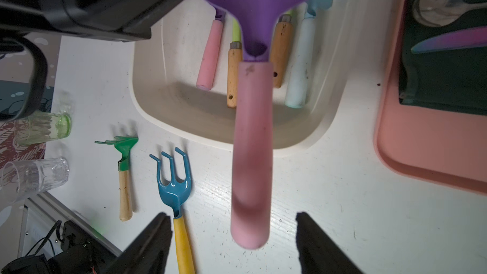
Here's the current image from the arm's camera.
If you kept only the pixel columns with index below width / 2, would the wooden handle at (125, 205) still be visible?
Yes.
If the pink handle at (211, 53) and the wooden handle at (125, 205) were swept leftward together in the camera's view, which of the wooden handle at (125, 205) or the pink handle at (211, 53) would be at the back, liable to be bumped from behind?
The pink handle.
